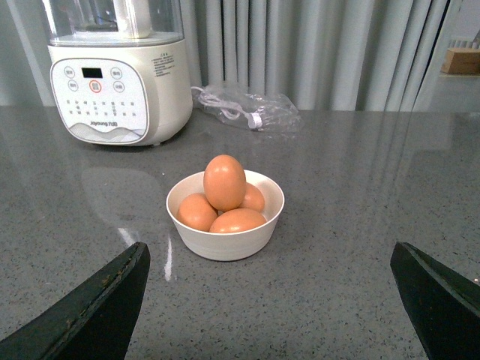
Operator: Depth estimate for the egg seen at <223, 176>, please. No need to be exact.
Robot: about 29 centimetres
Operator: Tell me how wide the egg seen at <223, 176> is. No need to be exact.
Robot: about 4 centimetres
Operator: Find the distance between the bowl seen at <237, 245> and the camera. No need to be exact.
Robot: about 27 centimetres
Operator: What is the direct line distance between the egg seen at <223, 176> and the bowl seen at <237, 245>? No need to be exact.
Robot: about 7 centimetres
